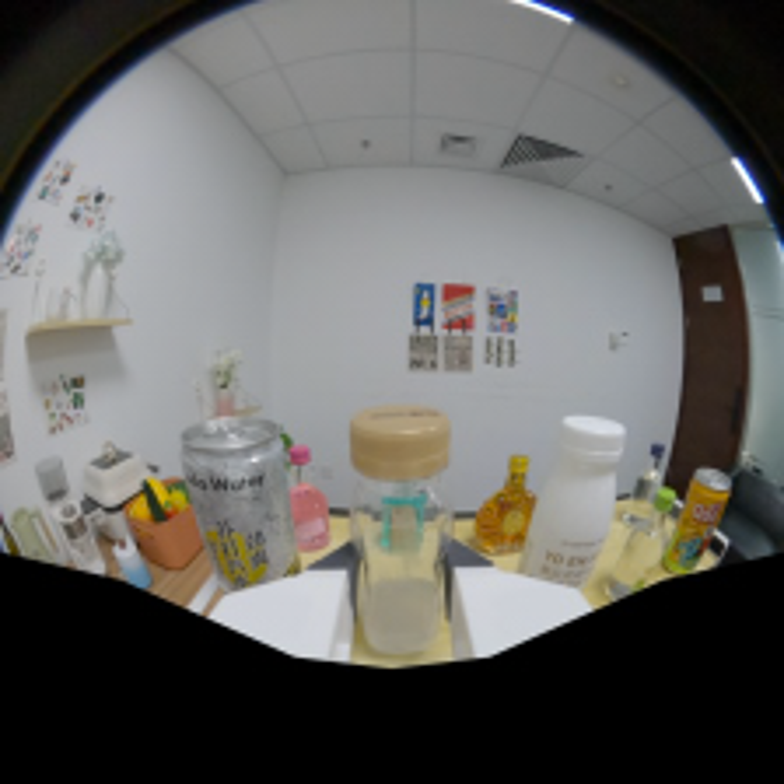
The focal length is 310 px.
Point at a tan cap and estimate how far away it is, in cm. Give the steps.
Pixel: (386, 442)
Edge pixels: (351, 442), (449, 442)
Size in pixels = 449 - 351 = 98 px
Actual size ~ 3.0 cm
Depth = focal length * actual size / size in pixels = 310 * 3.0 / 98 = 9.5 cm
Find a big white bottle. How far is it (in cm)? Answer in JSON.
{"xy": [572, 516], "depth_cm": 12.9}
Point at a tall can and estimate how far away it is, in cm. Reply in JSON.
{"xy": [236, 470], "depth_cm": 11.5}
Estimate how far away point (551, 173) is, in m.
1.519
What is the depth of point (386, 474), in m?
0.090
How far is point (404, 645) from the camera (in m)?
0.110
